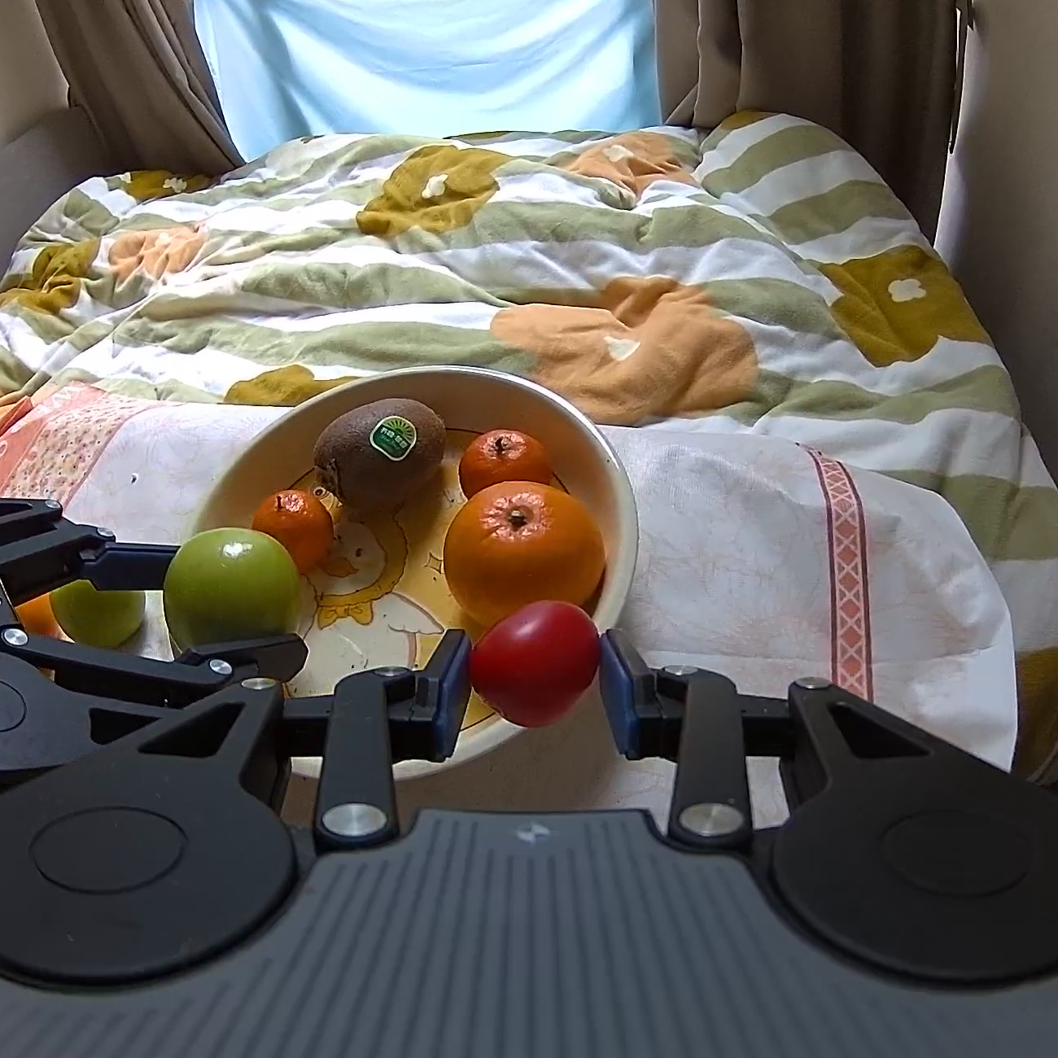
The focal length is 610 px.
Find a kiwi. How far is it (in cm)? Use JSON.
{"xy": [379, 453], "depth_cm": 25.0}
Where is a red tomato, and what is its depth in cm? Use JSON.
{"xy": [537, 659], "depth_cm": 13.1}
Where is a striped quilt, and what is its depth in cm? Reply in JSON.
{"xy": [741, 277], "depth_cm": 62.3}
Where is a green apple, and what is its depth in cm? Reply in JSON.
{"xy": [229, 582], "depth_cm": 19.0}
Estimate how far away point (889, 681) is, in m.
0.20
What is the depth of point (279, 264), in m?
0.79
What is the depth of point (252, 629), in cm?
19.2
